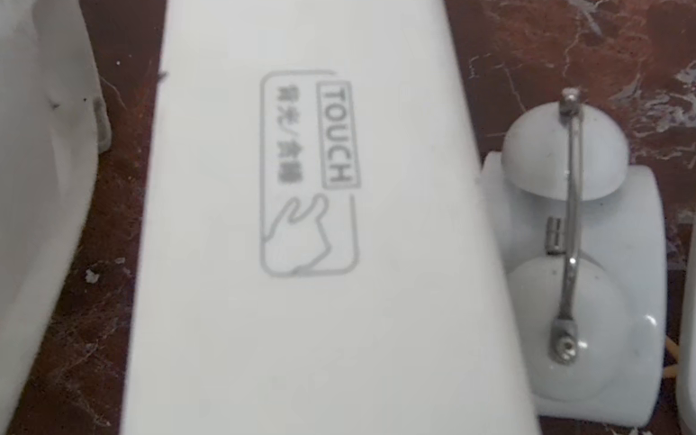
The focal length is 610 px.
I need to know: is the spot at [545, 164] over 8 cm from the camera?
yes
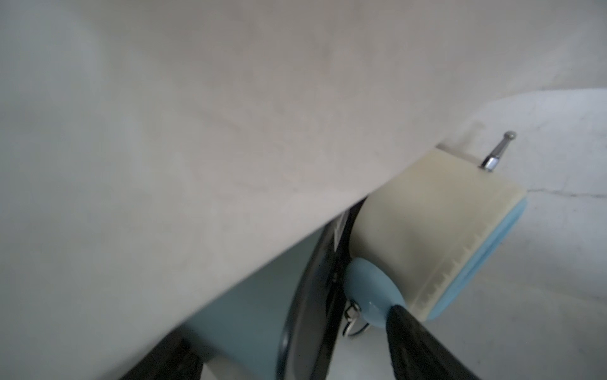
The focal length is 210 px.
I need to know: is the spot at [399, 329] over 4.7 cm from the camera?
yes
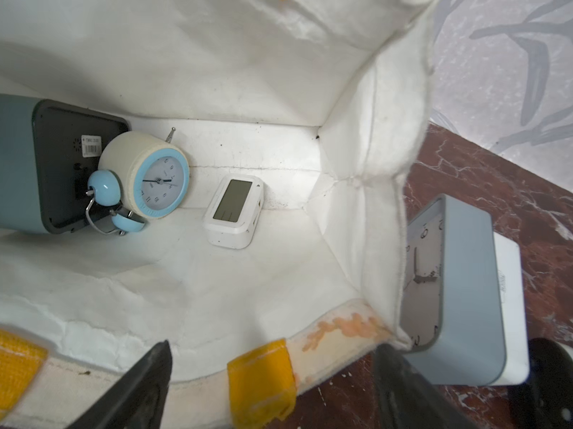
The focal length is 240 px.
I need to know: is the blue-grey square clock at [8, 159] over 6.5 cm from the camera?
yes
